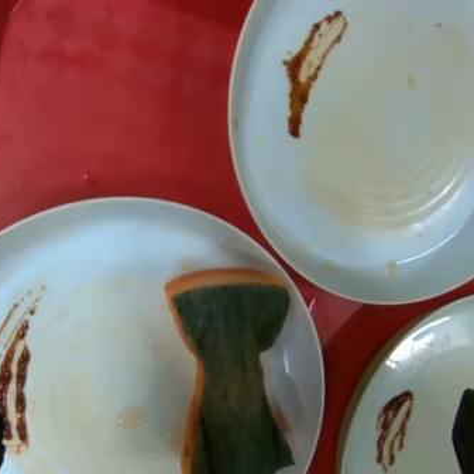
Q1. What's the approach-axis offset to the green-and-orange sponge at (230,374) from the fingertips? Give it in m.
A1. 0.08 m

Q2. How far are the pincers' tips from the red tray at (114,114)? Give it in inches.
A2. 6 in

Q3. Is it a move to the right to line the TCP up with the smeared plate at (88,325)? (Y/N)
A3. N

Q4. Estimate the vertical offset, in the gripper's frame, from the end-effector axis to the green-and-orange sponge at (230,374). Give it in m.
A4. down: 0.06 m

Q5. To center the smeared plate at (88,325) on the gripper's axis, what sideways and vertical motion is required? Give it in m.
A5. left: 0.06 m, then down: 0.05 m

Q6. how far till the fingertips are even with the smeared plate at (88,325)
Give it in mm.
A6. 102 mm

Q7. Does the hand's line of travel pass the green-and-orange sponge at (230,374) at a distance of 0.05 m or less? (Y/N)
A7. N

